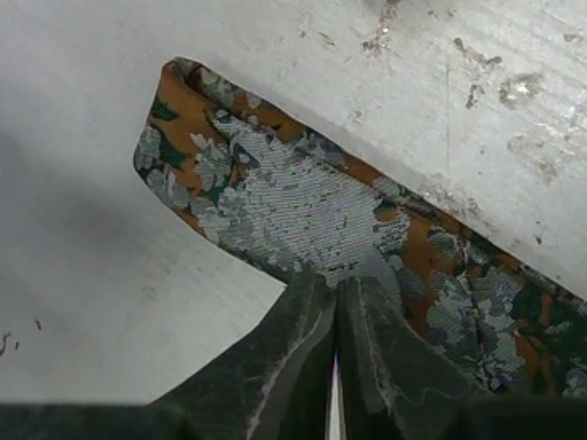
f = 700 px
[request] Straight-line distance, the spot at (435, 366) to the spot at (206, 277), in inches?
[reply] approx. 4.6 in
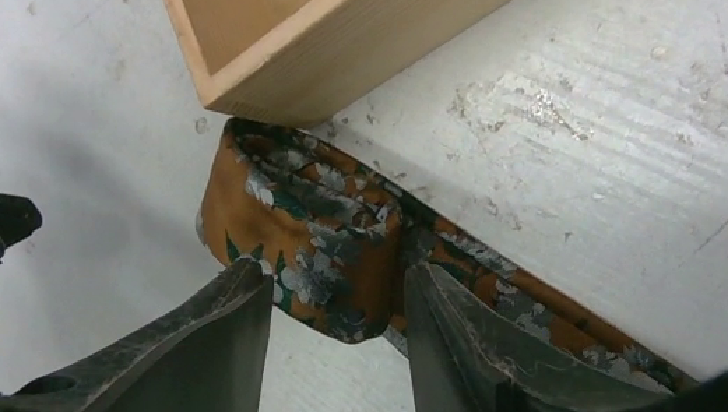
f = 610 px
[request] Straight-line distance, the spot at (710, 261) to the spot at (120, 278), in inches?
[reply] approx. 8.8 in
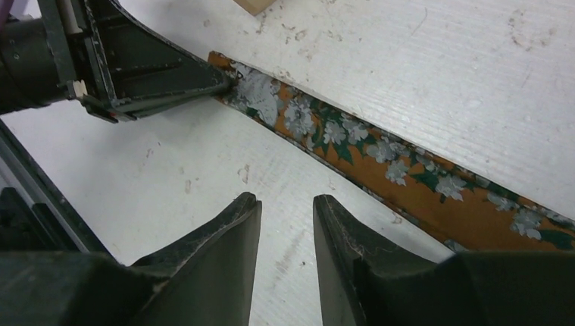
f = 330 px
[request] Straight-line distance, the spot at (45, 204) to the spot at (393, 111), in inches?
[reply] approx. 16.3 in
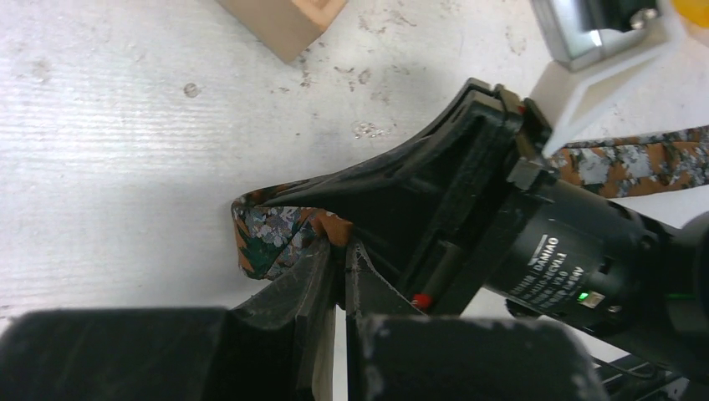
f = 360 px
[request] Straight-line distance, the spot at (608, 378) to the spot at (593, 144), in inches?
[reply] approx. 9.7 in
